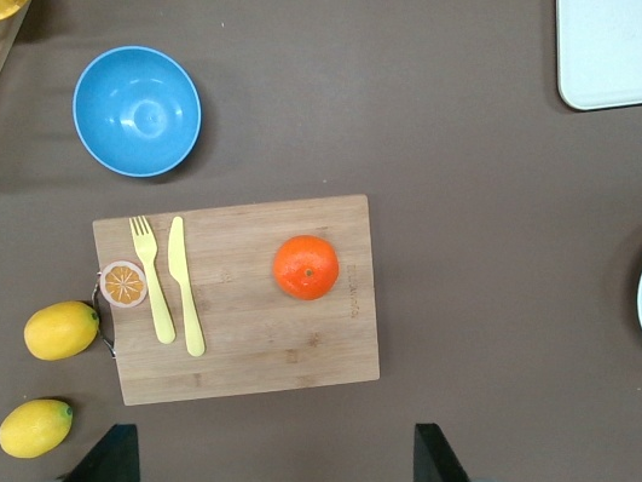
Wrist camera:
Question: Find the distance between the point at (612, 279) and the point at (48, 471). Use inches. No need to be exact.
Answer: 31 in

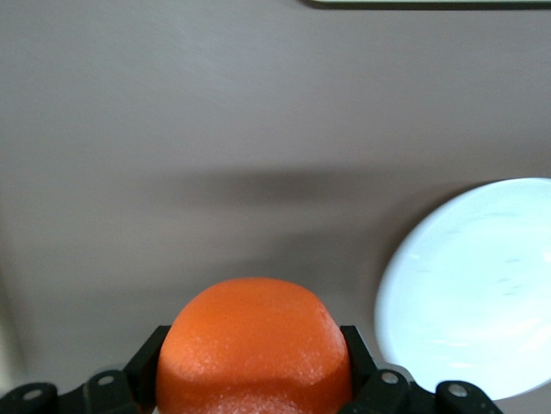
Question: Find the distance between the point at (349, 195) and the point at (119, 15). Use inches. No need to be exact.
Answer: 9 in

